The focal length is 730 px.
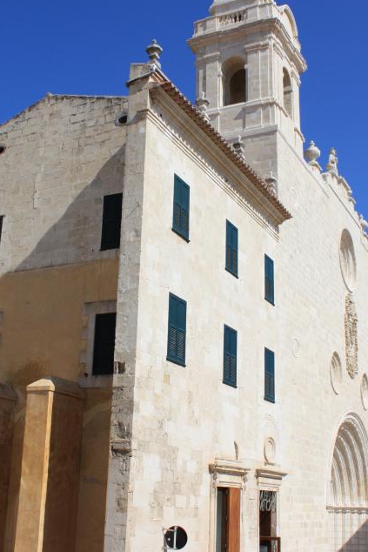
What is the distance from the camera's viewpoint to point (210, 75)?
2532cm

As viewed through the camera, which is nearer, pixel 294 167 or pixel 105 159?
pixel 105 159

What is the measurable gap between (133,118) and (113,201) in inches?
100

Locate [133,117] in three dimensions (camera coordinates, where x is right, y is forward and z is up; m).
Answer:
(-1.00, 14.50, 3.13)

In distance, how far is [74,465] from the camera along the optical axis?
576 inches

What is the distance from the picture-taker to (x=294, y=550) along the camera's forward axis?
1994 cm

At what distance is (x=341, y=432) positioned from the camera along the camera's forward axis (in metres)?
27.9

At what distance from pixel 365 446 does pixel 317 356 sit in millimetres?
7780

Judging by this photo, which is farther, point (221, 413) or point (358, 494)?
point (358, 494)

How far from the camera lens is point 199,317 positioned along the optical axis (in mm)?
15819

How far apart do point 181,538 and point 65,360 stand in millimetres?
4432

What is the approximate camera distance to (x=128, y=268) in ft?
44.9

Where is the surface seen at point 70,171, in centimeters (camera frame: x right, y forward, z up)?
(-270, 1743, 249)

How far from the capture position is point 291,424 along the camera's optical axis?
20891 mm

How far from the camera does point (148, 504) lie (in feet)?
42.8

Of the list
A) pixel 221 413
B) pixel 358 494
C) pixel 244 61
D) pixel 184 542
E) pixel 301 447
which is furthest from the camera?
pixel 358 494

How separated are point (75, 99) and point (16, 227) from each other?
3.46 m

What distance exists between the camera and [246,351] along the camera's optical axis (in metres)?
18.3

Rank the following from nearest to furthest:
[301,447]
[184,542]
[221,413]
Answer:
[184,542] → [221,413] → [301,447]

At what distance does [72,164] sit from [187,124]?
10.8 ft

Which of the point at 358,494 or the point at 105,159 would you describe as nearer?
the point at 105,159

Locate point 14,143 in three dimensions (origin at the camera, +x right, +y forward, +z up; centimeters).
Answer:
(-433, 1859, 339)

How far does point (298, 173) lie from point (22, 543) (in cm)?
1504
